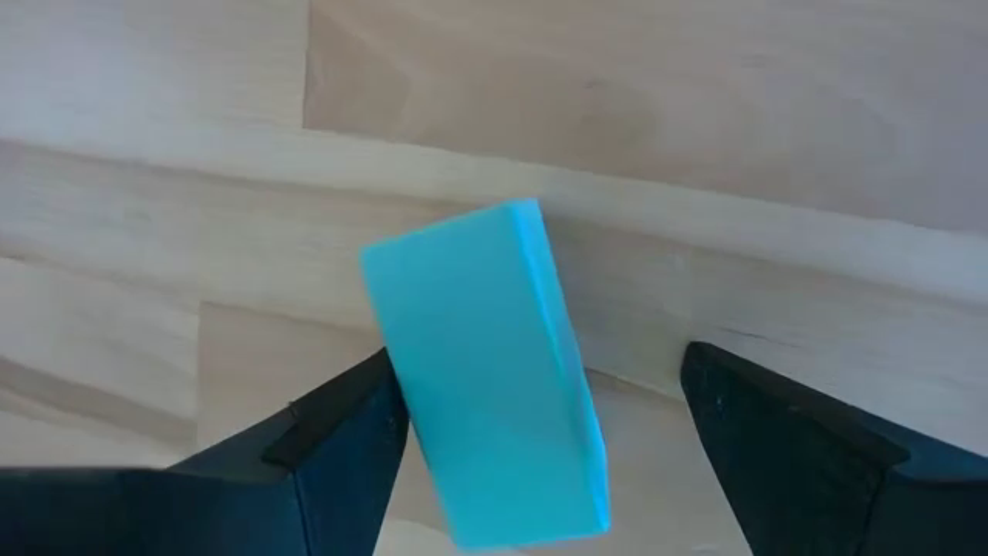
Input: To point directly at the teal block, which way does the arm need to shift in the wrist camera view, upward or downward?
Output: up
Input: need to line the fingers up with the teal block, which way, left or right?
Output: left
